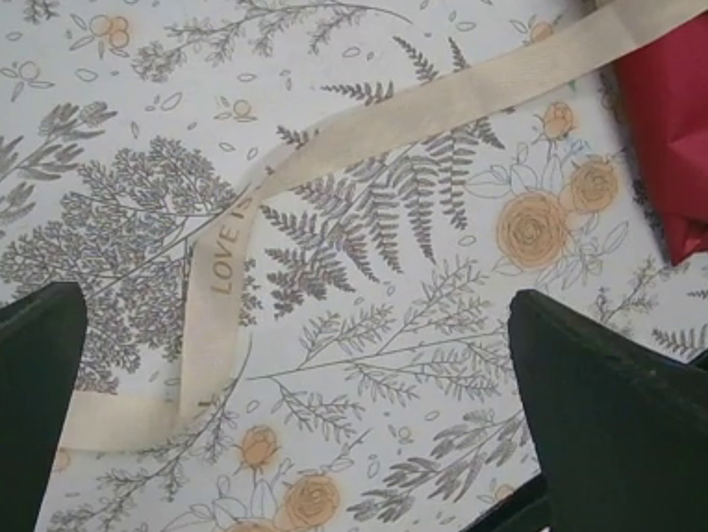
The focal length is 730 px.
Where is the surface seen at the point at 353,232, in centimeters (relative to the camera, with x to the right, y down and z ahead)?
(-0.1, -1.6, 35.1)

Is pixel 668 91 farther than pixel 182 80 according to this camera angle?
Yes

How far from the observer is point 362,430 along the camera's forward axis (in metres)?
0.366

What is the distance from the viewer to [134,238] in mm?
323

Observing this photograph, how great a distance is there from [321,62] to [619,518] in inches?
10.66

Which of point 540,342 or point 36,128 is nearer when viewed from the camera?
point 540,342

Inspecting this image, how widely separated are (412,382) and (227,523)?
0.112 m

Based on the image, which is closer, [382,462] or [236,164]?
[236,164]

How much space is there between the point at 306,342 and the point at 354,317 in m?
0.026

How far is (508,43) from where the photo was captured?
360 mm

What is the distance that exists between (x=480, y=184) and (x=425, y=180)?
30mm

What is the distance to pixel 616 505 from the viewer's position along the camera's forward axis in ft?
0.343

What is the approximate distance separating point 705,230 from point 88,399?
319 mm

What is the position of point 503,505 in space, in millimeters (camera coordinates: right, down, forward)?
(77, 124, 394)

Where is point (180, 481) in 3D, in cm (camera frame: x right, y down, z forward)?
(-8.2, 10.1, 34.5)

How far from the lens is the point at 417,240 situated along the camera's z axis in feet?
1.184

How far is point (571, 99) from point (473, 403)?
0.534ft

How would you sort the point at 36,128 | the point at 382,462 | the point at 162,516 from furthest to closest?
the point at 382,462 > the point at 162,516 > the point at 36,128

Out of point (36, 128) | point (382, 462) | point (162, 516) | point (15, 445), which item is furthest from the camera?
point (382, 462)

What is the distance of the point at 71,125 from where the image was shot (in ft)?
1.014

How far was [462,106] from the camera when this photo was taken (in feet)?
1.171

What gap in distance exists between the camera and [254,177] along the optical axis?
1.098 feet

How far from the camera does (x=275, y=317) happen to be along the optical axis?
34.6cm
